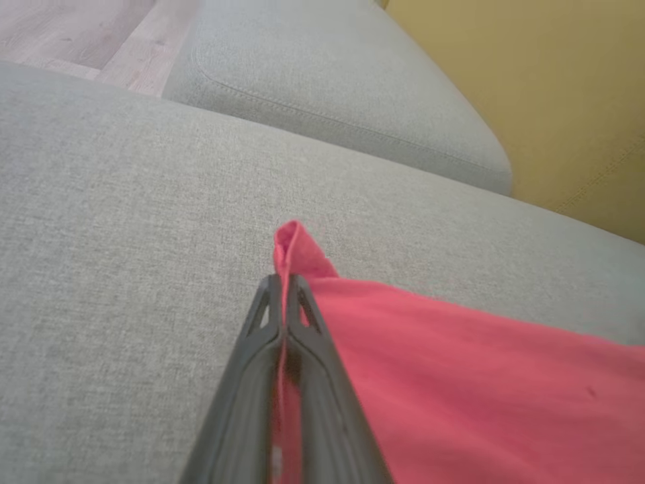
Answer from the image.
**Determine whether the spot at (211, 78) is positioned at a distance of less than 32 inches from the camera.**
yep

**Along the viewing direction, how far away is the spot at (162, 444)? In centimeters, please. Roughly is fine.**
Looks like 10 centimeters.

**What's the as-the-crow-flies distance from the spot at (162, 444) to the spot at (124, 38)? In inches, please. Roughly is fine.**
They're about 56 inches apart.

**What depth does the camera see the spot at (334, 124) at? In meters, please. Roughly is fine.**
Estimated at 0.44 meters.

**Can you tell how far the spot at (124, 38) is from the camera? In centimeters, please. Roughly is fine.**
108 centimeters from the camera.

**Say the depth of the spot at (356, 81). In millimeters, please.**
The camera is 487 millimeters from the spot at (356, 81).

